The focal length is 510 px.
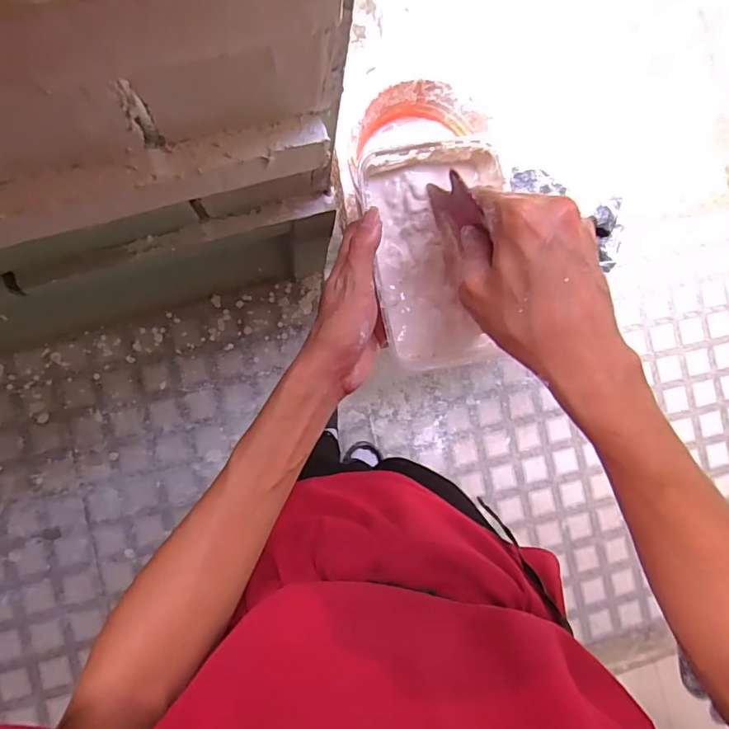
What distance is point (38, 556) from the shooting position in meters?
1.319

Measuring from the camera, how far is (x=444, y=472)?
4.905 feet

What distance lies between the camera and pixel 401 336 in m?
0.404

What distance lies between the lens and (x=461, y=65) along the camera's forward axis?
4.943 feet

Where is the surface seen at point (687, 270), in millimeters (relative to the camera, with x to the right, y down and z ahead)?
(1013, -296, 1588)

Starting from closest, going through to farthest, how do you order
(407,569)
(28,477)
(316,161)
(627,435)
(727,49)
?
(627,435) → (407,569) → (316,161) → (28,477) → (727,49)

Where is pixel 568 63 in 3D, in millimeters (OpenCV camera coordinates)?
(613, -905, 1520)

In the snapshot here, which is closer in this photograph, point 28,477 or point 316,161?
point 316,161

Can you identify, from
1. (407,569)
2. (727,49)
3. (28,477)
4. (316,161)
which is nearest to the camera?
(407,569)

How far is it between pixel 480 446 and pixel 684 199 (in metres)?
1.002

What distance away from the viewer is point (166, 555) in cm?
33.2

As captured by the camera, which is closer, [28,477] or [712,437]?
[28,477]

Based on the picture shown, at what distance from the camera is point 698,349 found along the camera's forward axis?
158.4cm

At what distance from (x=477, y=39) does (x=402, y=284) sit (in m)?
1.431

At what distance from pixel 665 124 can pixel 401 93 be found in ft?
3.752

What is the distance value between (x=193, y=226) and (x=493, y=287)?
2.290ft

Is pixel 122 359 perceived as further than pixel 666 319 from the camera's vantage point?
No

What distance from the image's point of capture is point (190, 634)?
1.040ft

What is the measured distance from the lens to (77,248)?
0.799 meters

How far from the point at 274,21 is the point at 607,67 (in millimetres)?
1540

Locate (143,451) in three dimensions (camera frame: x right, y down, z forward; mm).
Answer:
(-602, 237, 1376)

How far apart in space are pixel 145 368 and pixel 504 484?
42.67 inches

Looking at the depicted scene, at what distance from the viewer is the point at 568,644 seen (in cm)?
31.6
